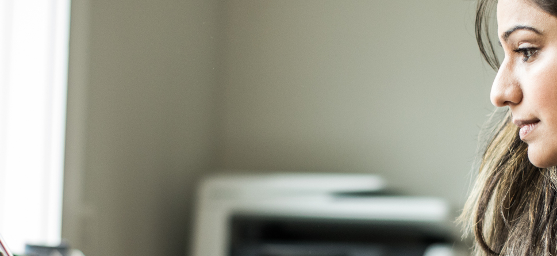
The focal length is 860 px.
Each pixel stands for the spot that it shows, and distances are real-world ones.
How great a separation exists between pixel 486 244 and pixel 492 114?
0.63ft

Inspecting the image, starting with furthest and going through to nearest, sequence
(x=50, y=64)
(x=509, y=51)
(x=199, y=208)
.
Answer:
(x=199, y=208) > (x=50, y=64) > (x=509, y=51)

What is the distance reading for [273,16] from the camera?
2.66 metres

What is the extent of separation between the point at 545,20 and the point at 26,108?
1.29 metres

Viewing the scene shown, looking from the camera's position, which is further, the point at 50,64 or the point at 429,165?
the point at 429,165

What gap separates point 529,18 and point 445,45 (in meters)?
1.54

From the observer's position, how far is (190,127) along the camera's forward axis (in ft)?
8.36

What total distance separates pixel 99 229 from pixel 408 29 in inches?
41.1

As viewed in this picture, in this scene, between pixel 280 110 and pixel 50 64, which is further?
pixel 280 110

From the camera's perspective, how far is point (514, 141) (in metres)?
1.10

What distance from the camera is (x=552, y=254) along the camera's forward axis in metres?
1.04

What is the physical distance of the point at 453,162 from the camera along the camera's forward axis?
96.1 inches

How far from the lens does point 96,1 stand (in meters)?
2.07

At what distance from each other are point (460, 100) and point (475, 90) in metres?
0.05

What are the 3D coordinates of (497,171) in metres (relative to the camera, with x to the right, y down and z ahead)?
(0.29, 0.06, 1.13)

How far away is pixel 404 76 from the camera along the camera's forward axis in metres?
2.52

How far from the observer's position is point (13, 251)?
5.77 feet

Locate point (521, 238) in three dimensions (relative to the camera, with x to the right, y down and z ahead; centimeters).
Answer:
(32, 14, 110)

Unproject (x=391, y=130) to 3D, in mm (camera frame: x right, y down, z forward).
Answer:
(333, 6, 2535)

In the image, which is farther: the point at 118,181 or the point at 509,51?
the point at 118,181

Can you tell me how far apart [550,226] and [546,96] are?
213mm

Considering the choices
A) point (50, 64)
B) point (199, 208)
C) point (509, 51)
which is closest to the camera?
point (509, 51)

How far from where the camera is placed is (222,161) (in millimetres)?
2683
